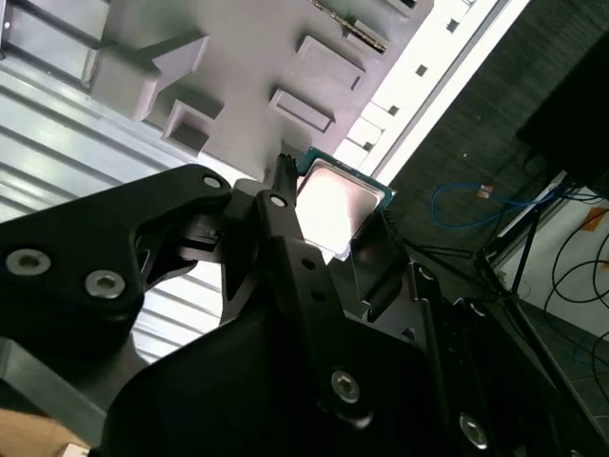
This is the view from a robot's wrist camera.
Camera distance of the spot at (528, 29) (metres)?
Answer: 1.038 metres
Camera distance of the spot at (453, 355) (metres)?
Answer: 0.084 metres
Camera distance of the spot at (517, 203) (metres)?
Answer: 1.305 metres
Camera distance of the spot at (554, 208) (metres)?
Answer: 1.195 metres
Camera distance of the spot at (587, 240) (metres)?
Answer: 1.259 metres
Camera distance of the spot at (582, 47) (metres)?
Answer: 1.061 metres
